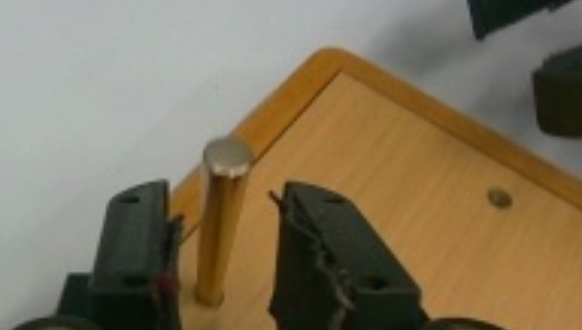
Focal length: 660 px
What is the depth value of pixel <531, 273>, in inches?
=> approximately 6.2 inches
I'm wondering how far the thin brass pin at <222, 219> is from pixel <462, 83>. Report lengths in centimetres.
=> approximately 14.1 centimetres
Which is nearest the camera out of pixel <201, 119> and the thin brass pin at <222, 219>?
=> the thin brass pin at <222, 219>
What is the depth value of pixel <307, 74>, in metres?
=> approximately 0.179 metres
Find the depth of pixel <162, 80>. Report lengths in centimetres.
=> approximately 19.4 centimetres
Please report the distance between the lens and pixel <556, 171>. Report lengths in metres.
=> approximately 0.178 metres
